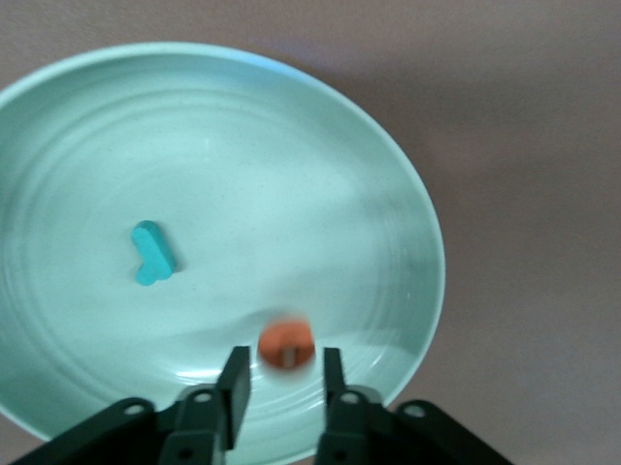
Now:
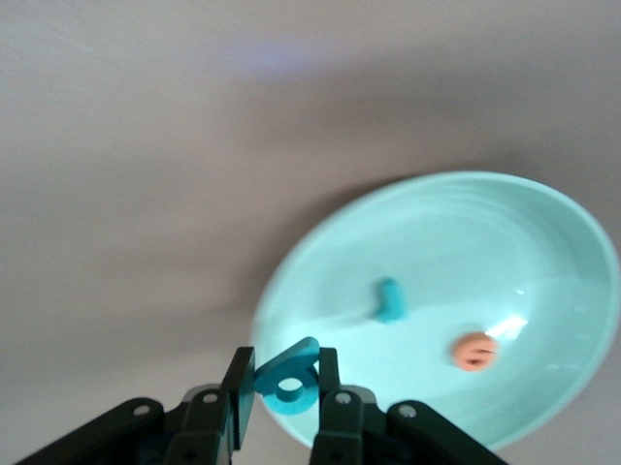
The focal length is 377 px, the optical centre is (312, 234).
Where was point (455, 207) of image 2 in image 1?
[207, 118]
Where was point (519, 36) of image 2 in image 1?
out of view
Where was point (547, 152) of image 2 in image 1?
[332, 42]
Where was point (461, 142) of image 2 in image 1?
[203, 25]
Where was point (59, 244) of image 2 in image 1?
out of view
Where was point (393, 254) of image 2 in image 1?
[139, 188]
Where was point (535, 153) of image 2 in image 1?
[315, 43]
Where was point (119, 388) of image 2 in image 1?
out of view
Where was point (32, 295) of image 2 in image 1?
out of view
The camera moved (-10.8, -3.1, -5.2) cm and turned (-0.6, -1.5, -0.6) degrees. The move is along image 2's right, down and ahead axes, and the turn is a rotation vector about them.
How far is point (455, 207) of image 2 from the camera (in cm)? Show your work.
Same point in image 1: (207, 118)
Lens distortion: small
With the camera's turn undone = (207, 118) rotated by (0.6, 1.5, 0.6) degrees = (218, 113)
Disparity in x = 218 - 455 = -237 px
Pixels from centre = 218 - 312 = -94 px
Depth = (focal length × move right - pixels from centre × move ahead) / disparity = (377 × (-10.8) - (-94) × (-5.2)) / (-237) = (-4071.6 - 488.8) / (-237) = -4560.4 / (-237) = 19.2 cm
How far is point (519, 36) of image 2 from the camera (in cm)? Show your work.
Same point in image 1: out of view, so can't triangulate
Depth by eye ≈ 16.7 cm
